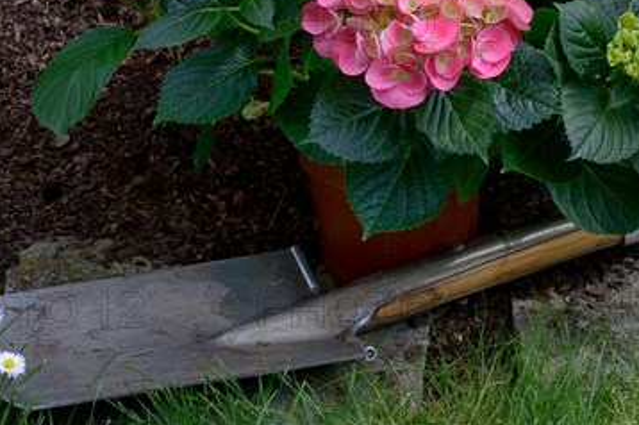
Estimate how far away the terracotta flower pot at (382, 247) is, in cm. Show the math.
Endpoints: (300, 163), (479, 202)
Actual size ≈ 35.2 cm
Size in pixels = √((479 - 300)² + (202 - 163)²) = 183 px
Focal length ≈ 1450 px
Depth = focal length · actual size / size in pixels = 1450 · 35.2 / 183 = 278.9 cm
